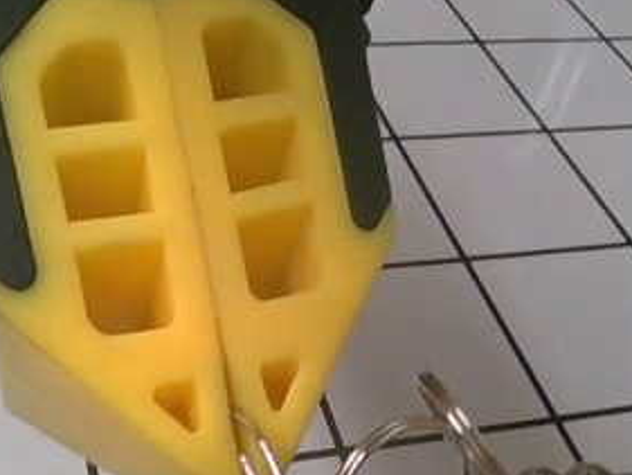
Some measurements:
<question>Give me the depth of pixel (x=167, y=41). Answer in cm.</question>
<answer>about 10.5 centimeters</answer>
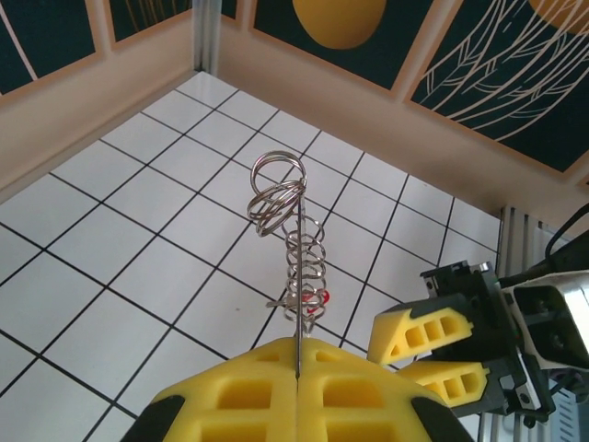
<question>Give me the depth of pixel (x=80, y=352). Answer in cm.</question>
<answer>about 41.0 centimeters</answer>
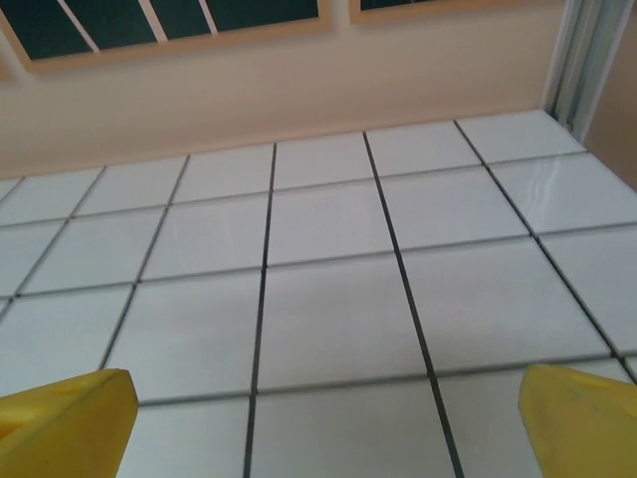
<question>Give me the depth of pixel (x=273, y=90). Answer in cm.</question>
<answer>about 44.3 centimeters</answer>
